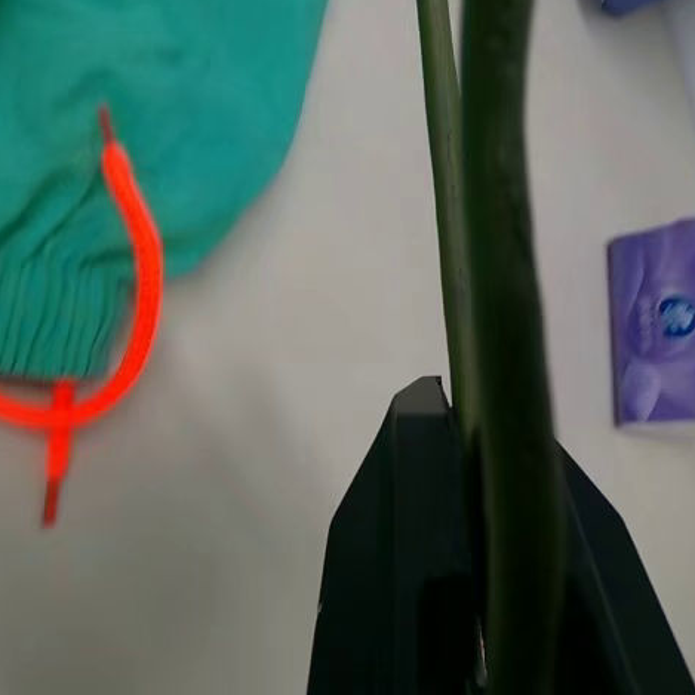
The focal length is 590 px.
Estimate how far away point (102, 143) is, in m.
0.13
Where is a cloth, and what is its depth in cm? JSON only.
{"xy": [200, 65], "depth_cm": 15.9}
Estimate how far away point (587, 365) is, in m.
0.34
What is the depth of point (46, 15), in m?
0.13
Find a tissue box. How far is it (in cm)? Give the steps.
Location: (685, 317)
Edges: (684, 220), (693, 420)
Size in pixels = sqrt((693 - 684)^2 + (420 - 220)^2) = 200 px
Real size: about 11.8 cm
Depth = focal length * real size / size in pixels = 590 * 11.8 / 200 = 34.8 cm
